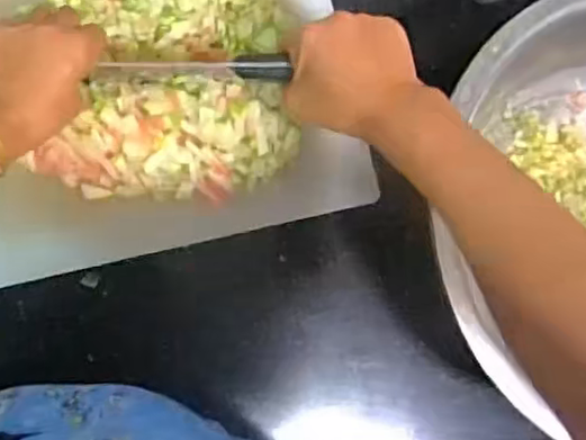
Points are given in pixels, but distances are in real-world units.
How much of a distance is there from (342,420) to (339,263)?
0.130 meters

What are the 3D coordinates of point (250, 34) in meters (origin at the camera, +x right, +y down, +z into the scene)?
(-0.035, -0.150, 0.562)

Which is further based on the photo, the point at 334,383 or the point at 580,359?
the point at 334,383

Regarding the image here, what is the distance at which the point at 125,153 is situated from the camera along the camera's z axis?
527 millimetres

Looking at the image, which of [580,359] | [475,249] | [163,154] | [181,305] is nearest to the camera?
[580,359]

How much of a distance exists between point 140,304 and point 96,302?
3.6 centimetres

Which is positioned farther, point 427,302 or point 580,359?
point 427,302

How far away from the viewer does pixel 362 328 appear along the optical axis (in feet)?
2.057

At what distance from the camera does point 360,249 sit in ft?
2.029

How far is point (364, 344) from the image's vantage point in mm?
628

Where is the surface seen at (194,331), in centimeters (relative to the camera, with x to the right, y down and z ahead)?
(-8.5, 9.2, 59.5)

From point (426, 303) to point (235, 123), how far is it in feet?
0.715

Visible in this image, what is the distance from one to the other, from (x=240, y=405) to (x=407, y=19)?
0.415 meters

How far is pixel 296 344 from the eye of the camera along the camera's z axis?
62.2cm

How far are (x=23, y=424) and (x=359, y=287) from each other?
310 millimetres

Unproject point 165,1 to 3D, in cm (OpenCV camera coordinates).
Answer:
(-10.3, -17.8, 55.3)

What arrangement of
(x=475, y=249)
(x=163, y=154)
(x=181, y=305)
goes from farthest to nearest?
1. (x=181, y=305)
2. (x=163, y=154)
3. (x=475, y=249)

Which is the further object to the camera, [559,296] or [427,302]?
[427,302]

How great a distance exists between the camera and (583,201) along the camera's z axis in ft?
2.101

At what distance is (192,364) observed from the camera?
0.595 m

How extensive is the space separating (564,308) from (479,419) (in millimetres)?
272

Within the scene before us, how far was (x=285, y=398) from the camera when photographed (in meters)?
0.620

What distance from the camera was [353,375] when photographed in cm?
62.7
